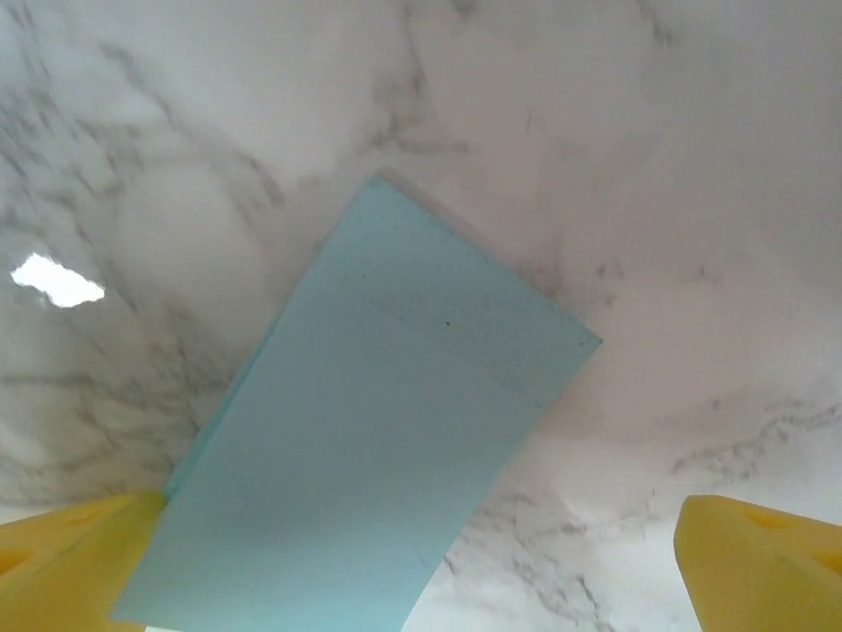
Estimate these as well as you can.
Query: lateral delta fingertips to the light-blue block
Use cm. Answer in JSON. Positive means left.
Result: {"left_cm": 0.8}
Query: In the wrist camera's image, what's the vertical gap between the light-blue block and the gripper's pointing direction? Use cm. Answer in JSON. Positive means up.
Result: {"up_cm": 1.3}
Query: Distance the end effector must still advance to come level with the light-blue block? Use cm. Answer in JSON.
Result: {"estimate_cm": 0.5}
